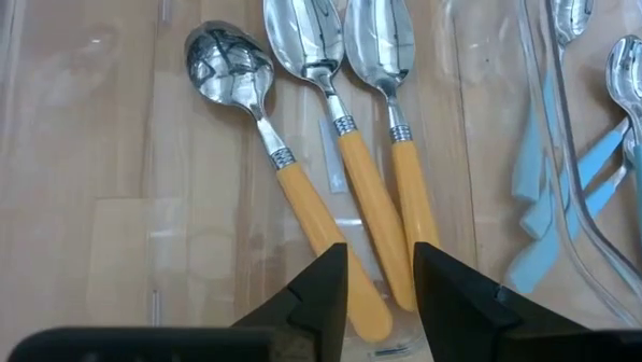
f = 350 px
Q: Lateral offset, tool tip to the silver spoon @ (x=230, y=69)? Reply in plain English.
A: The lateral move that lines the hand up with the silver spoon @ (x=230, y=69) is 72 mm to the left.
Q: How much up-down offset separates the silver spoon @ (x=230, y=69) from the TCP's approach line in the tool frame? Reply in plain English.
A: In the eye-in-hand camera, the up/down gap between the gripper's aim and the silver spoon @ (x=230, y=69) is 53 mm up.
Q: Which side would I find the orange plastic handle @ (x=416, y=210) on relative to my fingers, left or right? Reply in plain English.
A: In the photo, the orange plastic handle @ (x=416, y=210) is found to the right of the gripper.
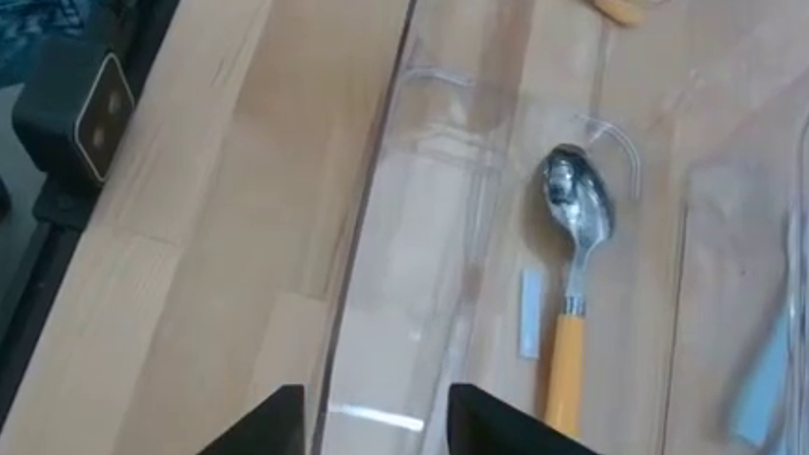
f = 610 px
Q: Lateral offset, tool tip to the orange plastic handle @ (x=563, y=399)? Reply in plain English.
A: The lateral move that lines the hand up with the orange plastic handle @ (x=563, y=399) is 99 mm to the right.
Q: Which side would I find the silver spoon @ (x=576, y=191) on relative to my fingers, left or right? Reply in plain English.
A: In the photo, the silver spoon @ (x=576, y=191) is found to the right of the gripper.
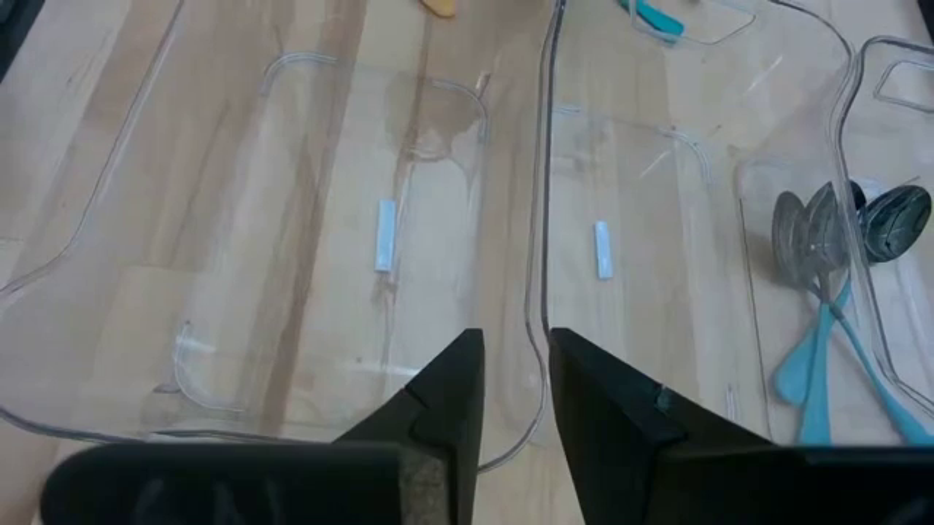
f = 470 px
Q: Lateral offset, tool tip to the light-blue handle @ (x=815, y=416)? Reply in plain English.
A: The lateral move that lines the hand up with the light-blue handle @ (x=815, y=416) is 200 mm to the right.
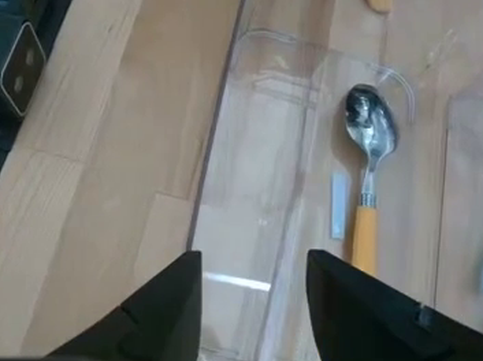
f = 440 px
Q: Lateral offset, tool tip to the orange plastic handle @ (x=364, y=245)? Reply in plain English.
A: The lateral move that lines the hand up with the orange plastic handle @ (x=364, y=245) is 85 mm to the right.
